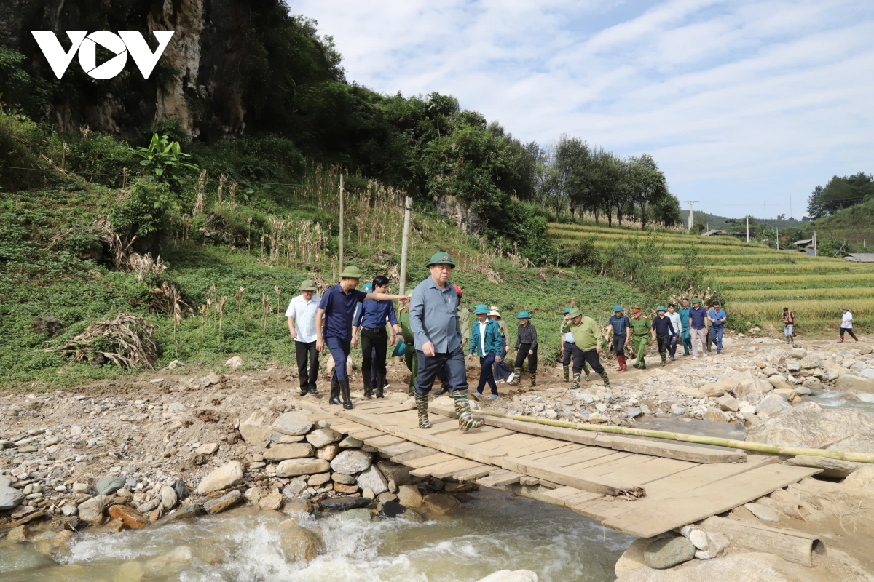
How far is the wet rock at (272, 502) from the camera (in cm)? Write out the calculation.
Edges: (256, 503), (283, 502)
Real span ~ 29.9 cm
Span in the image = sqrt((283 - 256)**2 + (503 - 502)**2) = 27 px
Focal length ~ 540 px
Depth = focal length * real span / span in the image = 540 * 29.9 / 27 = 598.0 cm
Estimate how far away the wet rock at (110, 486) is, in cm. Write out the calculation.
Edges: (94, 485), (124, 485)
Real span ~ 32.0 cm
Span in the image = 124 - 94 = 30 px
Depth = focal length * real span / span in the image = 540 * 32.0 / 30 = 576.0 cm
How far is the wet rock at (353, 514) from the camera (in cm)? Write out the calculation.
Edges: (339, 512), (372, 515)
Real span ~ 36.3 cm
Span in the image = sqrt((372 - 339)**2 + (515 - 512)**2) = 33 px
Depth = focal length * real span / span in the image = 540 * 36.3 / 33 = 594.0 cm
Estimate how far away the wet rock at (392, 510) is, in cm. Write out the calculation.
Edges: (381, 509), (406, 509)
Real span ~ 28.0 cm
Span in the image = 406 - 381 = 25 px
Depth = focal length * real span / span in the image = 540 * 28.0 / 25 = 604.8 cm
